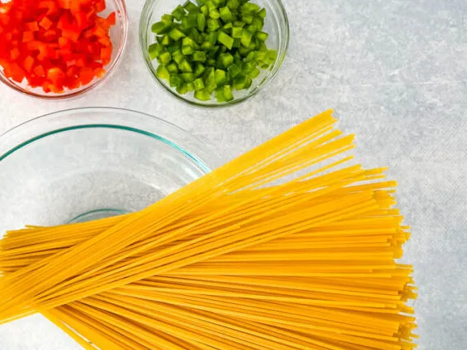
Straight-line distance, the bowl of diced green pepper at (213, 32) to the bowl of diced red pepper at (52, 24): 0.115 m.
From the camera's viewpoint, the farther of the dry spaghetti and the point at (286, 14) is the point at (286, 14).
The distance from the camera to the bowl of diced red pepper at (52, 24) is 0.739 m.
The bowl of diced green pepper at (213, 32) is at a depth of 0.736 m.
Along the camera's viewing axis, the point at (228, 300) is 0.623 m out.
